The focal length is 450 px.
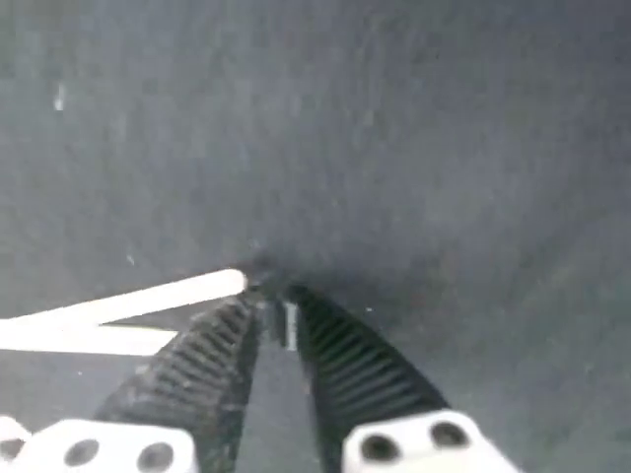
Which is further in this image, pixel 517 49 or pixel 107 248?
pixel 107 248

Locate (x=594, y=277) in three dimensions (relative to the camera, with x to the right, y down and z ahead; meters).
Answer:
(0.076, 0.013, 0.121)

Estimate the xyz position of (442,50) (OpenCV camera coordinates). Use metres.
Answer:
(0.028, -0.039, 0.096)

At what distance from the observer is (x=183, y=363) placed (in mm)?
96

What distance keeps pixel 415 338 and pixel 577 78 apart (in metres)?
0.080

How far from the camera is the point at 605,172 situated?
0.108 m

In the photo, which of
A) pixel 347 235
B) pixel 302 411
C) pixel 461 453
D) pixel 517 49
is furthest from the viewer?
pixel 302 411

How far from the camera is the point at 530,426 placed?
5.85 inches

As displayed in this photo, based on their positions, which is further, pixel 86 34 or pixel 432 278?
pixel 432 278

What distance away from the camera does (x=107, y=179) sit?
0.373 ft

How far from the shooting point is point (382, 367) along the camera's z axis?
9.5 centimetres

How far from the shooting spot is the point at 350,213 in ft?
0.379

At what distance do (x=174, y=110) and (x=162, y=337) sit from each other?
0.229ft

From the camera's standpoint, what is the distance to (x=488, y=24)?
3.69 inches

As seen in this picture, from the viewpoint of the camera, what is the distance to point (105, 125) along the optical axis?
107 mm

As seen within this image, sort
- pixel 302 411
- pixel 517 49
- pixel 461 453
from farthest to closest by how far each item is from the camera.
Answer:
pixel 302 411 > pixel 517 49 > pixel 461 453

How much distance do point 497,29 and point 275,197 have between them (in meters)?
0.062

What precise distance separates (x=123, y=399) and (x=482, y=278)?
9.3 centimetres

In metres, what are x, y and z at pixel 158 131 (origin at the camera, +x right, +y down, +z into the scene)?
(-0.036, -0.024, 0.107)

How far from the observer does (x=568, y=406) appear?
0.144m

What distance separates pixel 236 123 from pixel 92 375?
0.323 feet

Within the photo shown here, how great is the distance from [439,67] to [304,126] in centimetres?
3.2
